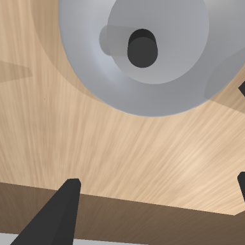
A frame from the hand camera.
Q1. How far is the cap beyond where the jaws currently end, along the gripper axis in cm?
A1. 10.3

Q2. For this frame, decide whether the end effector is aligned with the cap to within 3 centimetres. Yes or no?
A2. No

